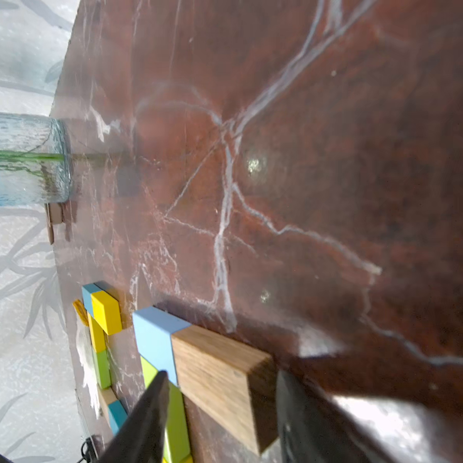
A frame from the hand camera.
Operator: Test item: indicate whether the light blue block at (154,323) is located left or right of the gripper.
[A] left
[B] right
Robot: A
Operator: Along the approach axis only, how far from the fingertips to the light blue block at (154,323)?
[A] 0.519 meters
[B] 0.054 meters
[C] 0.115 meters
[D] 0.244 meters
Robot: B
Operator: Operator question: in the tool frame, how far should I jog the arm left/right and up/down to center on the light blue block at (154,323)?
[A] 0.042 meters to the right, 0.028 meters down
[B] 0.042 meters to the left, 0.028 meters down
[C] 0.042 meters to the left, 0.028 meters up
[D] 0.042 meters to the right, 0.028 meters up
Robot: B
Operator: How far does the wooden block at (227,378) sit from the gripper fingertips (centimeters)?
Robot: 0.7 centimeters
